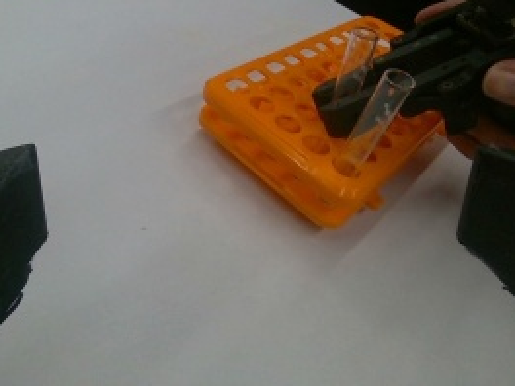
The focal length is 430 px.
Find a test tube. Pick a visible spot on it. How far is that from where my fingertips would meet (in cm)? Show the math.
Where the fingertips would meet: pixel (244, 159), depth ~ 11.2 cm
Test tube: pixel (396, 82), depth ~ 21.6 cm
Ahead = object depth - fingertip depth = 21.6 - 11.2 = 10.4 cm
Right of the fingertips ~ 8.7 cm
Down from the fingertips ~ -3.8 cm
Distance = sqrt(ahead**2 + right**2 + down**2) = sqrt(10.4**2 + 8.7**2 + (-3.8)**2) = 14.1 cm
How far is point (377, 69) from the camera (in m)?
0.26
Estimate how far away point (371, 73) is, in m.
0.26
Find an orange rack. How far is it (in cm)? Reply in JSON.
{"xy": [260, 117], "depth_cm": 26.9}
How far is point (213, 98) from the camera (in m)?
0.28
